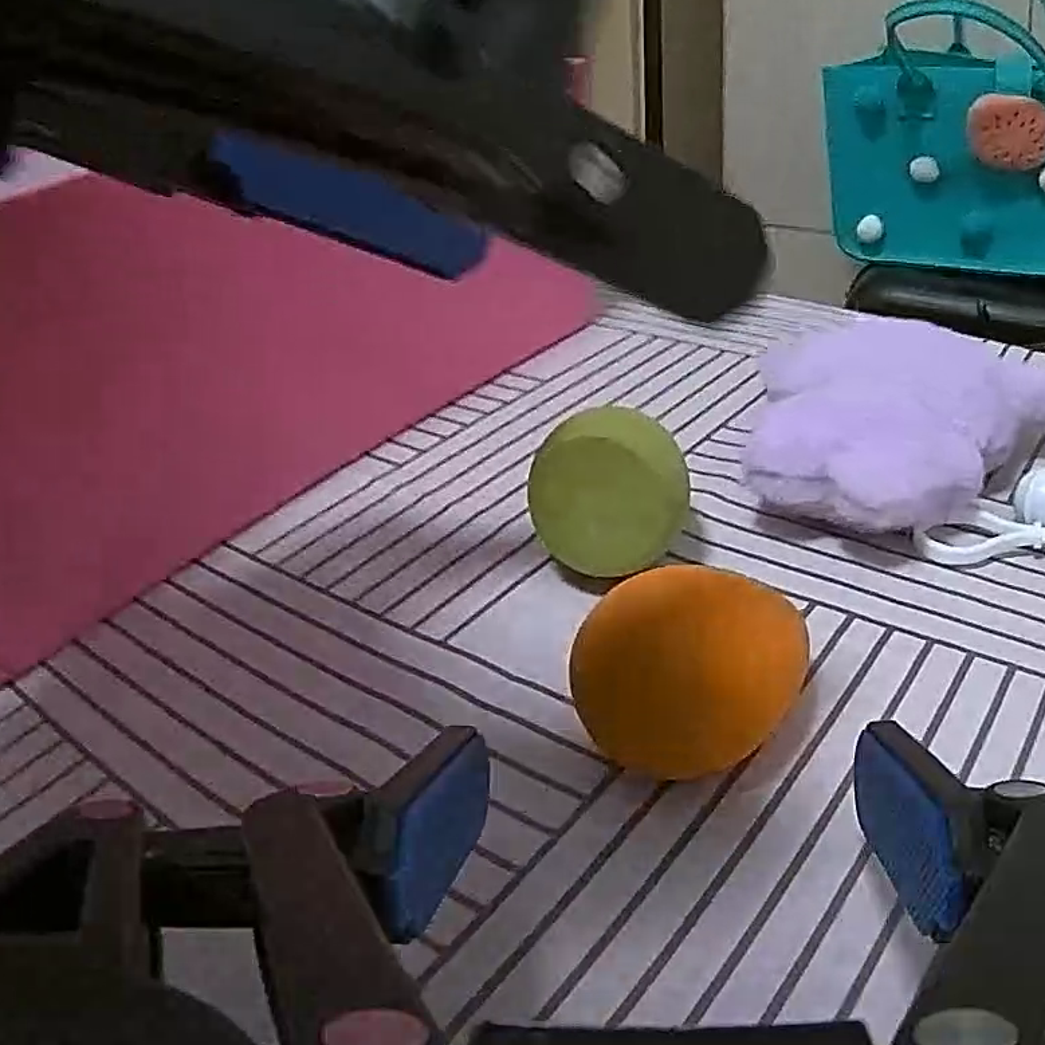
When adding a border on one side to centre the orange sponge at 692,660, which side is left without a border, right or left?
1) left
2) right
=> 1
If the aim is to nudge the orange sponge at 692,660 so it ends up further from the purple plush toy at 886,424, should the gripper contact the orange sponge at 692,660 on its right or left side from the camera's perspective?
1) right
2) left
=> 1
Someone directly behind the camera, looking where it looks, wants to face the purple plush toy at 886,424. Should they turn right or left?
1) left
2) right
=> 2
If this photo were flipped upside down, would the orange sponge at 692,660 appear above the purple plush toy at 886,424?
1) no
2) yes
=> 2
